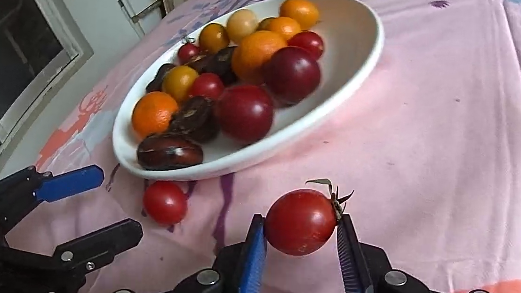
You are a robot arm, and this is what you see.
the red tomato seen at (301, 221) grip opening: 26 millimetres
range the red tomato seen at (301, 221) to the white plate seen at (351, 32): 187 millimetres
the white plate distance to camera: 237 millimetres
